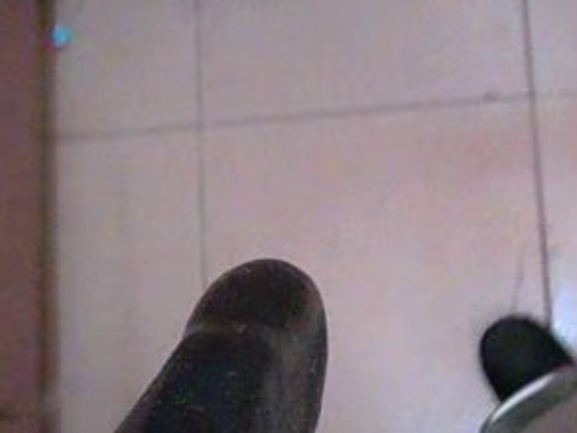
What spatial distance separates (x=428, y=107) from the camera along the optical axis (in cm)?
65.6

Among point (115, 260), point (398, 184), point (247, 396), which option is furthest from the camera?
point (115, 260)

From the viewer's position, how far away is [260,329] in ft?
0.27

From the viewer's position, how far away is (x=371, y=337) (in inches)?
25.61

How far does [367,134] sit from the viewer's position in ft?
2.19

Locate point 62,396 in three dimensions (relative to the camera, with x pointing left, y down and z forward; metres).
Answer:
(0.192, 0.155, 0.715)

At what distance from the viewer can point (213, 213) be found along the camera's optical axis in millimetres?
701

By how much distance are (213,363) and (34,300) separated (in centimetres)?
64.9

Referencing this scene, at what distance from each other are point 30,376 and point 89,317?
0.235 feet

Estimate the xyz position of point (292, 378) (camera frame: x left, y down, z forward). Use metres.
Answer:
(-0.001, 0.016, 0.081)

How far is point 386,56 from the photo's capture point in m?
0.67

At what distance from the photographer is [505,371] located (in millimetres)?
599

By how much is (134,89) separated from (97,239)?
136 mm

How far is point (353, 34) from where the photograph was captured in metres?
0.68

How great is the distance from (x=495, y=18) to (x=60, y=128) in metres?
0.39

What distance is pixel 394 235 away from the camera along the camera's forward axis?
65.4cm

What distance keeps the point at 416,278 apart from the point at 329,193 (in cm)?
10.3

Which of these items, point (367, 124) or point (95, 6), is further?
point (95, 6)

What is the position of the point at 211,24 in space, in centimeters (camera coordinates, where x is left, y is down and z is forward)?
(6.5, -16.8, 71.7)

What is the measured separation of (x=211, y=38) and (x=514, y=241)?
316 mm

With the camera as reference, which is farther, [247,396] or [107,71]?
[107,71]

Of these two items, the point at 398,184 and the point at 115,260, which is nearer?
the point at 398,184

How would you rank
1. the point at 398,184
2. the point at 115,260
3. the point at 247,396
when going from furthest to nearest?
the point at 115,260, the point at 398,184, the point at 247,396
